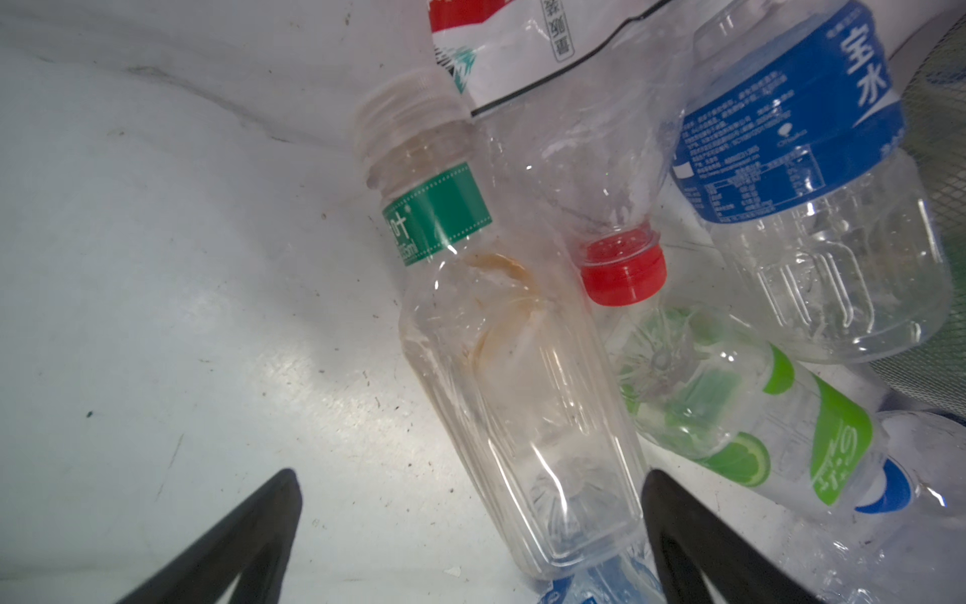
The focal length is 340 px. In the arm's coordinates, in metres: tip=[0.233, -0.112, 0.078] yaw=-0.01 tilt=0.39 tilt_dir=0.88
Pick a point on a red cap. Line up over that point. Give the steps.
Red cap: at (625, 269)
Spot straight below the gripper: (455, 451)
Error right in the image ≈ 0.067 m
Error up in the image ≈ 0.054 m
Image right, in the arm's axes = (cos(yaw), sin(yaw)) = (cos(-0.01), sin(-0.01)) = (1.000, -0.010)
Image up, in the arm's axes = (-sin(yaw), cos(yaw)) = (0.010, 1.000)
Move = error right × image right + error up × image up = 0.067 × (1.000, -0.010) + 0.054 × (0.010, 1.000) = (0.068, 0.053) m
Target = tip + move = (0.233, -0.112) + (0.068, 0.053) = (0.301, -0.059) m
Length of the move = √(0.068² + 0.053²) = 0.086 m
Lined up before moving (within 0.02 m)? 0.086 ≥ 0.02, so no
